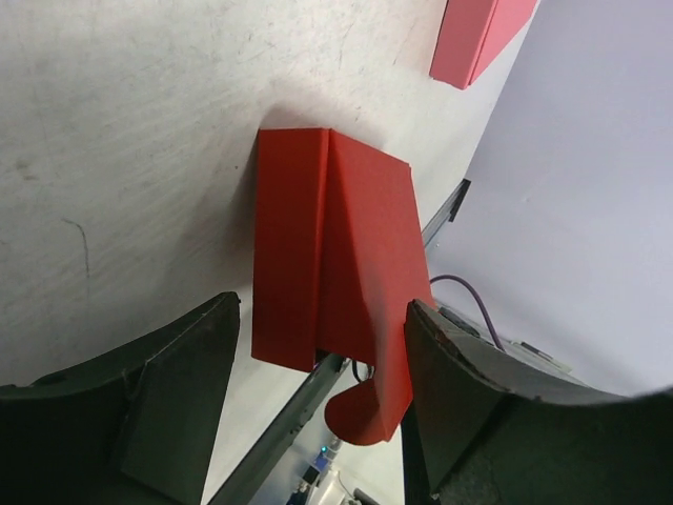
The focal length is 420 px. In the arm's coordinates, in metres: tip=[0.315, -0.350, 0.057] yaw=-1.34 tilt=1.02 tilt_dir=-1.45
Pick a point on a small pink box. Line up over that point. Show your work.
Small pink box: pixel (477, 28)
Spot straight below the gripper: (320, 304)
Gap right in the picture ≈ 0.181 m
Gap up in the picture ≈ 0.016 m
Picture right, in the arm's axes = (cos(yaw), sin(yaw)) = (cos(-1.34), sin(-1.34)) = (0.229, -0.973)
Picture up, in the arm's axes = (-sin(yaw), cos(yaw)) = (0.973, 0.229)
Move = gap right · picture right + gap up · picture up = 0.181 · (0.229, -0.973) + 0.016 · (0.973, 0.229) = (0.057, -0.172) m
Goal = tip + move = (0.315, -0.350) + (0.057, -0.172) = (0.372, -0.522) m
Distance to move = √(0.057² + (-0.172)²) = 0.181 m
Already lined up (within 0.02 m)? 0.181 ≥ 0.02, so no
